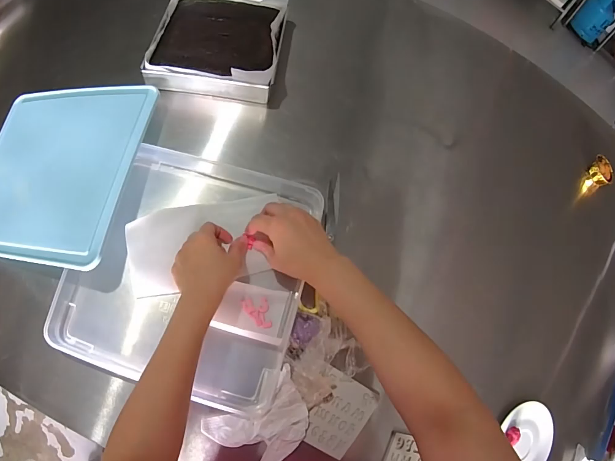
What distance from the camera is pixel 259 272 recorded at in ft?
1.592

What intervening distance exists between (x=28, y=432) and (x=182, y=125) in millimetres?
1506

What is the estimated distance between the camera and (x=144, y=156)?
1.629 ft

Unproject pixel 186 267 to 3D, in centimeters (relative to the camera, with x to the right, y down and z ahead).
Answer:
(-13.9, 4.2, 41.7)

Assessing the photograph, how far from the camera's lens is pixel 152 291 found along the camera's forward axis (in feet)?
1.450

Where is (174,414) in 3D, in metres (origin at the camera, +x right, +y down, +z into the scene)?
(-0.126, 0.182, 0.323)

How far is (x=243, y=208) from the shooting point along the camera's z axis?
514mm

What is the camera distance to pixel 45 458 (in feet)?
3.102

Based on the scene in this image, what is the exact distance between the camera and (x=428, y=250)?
1761 millimetres

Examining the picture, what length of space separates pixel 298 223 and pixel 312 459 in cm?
30.8

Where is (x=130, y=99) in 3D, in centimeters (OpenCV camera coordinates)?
(-25.3, -20.1, 49.1)

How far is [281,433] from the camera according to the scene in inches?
16.20

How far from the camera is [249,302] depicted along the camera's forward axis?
1.554ft

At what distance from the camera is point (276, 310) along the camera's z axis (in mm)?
479
